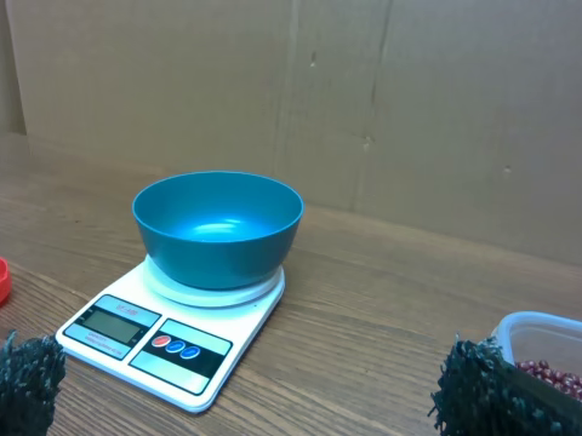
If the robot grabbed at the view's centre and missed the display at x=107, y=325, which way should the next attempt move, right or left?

left

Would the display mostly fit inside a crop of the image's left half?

yes

